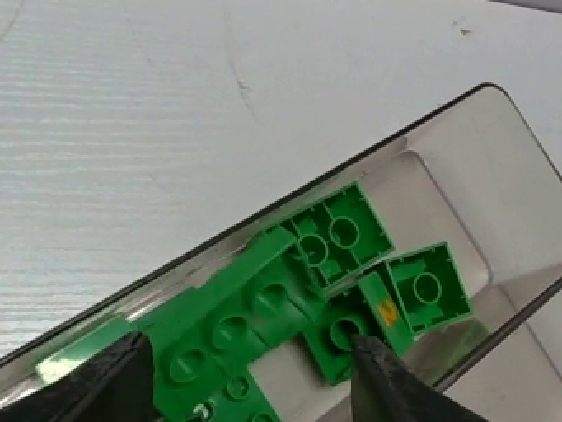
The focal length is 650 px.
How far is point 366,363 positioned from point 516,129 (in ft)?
0.55

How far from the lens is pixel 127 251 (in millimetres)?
243

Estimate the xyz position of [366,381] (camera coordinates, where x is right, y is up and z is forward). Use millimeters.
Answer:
(16, -31, 116)

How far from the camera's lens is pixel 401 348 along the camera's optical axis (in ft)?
0.76

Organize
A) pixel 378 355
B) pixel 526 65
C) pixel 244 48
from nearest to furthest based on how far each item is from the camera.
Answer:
1. pixel 378 355
2. pixel 244 48
3. pixel 526 65

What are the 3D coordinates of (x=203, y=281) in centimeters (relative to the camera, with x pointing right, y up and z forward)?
(-2.7, -2.5, 22.7)

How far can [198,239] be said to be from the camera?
0.832ft

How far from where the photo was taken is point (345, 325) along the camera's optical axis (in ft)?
0.79

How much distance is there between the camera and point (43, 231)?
0.768ft

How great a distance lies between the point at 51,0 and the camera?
265mm

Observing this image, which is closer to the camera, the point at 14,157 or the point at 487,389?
the point at 14,157

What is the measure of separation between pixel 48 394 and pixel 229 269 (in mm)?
115

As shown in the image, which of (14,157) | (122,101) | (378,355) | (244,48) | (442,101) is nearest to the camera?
(378,355)

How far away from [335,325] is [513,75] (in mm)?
187

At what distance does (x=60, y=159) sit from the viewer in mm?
245

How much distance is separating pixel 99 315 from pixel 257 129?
125 millimetres

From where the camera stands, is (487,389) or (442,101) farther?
(442,101)

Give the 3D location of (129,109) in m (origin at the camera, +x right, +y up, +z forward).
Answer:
(-0.060, 0.040, 0.262)

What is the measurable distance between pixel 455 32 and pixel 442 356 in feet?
0.60

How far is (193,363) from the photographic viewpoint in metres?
0.19

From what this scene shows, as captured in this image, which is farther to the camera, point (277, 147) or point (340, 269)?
point (277, 147)

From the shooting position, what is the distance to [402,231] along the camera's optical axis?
0.29 meters

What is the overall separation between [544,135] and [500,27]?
63mm
